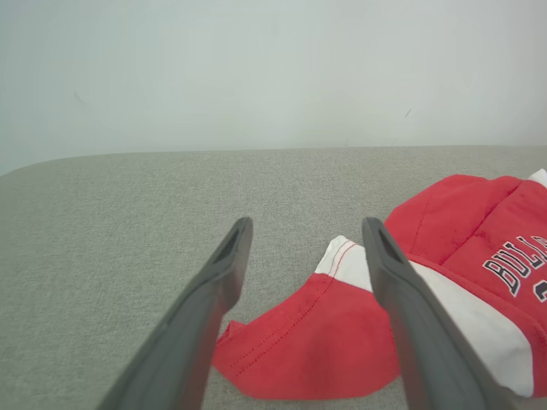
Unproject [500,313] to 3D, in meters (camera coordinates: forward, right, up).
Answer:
(0.132, 0.117, -0.056)

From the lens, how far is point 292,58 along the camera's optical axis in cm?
44.0

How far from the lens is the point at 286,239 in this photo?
0.734 feet

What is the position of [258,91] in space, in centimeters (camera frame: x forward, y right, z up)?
(46.7, -2.6, 19.2)

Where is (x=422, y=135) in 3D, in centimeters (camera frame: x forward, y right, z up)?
(54.1, 30.3, 14.4)

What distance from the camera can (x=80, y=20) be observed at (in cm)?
39.2

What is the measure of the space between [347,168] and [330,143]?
0.752 feet

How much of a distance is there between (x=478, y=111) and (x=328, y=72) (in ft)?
1.087

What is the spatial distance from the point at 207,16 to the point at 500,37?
1.642 feet

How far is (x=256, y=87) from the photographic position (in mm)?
464

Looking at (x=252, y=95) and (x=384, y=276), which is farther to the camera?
(x=252, y=95)

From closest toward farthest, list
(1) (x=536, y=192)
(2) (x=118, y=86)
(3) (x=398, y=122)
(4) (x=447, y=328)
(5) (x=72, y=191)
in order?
(4) (x=447, y=328) < (1) (x=536, y=192) < (5) (x=72, y=191) < (2) (x=118, y=86) < (3) (x=398, y=122)

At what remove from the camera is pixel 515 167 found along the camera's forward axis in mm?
333

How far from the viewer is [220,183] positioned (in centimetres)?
29.5

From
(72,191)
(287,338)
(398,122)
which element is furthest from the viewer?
(398,122)

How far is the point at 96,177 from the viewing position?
0.312m

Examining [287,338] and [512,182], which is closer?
[287,338]

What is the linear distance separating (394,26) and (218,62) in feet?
0.941

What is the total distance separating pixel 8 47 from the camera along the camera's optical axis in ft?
1.323

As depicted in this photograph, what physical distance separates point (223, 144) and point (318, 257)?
1.202ft

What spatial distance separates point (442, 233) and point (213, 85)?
1.334 ft

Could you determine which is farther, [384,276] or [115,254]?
[115,254]

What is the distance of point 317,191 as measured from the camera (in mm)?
278
